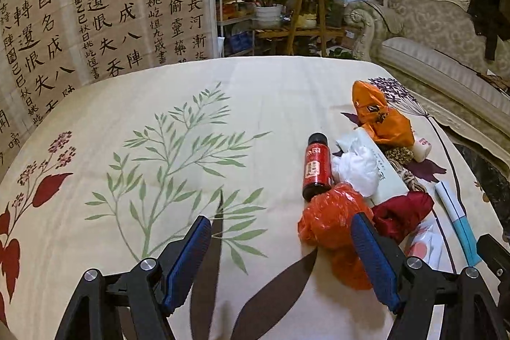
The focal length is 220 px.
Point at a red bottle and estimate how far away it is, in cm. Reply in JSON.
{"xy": [317, 165], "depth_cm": 18.0}
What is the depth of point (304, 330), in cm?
11.1
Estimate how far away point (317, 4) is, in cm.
99.8
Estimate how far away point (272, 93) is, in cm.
30.0
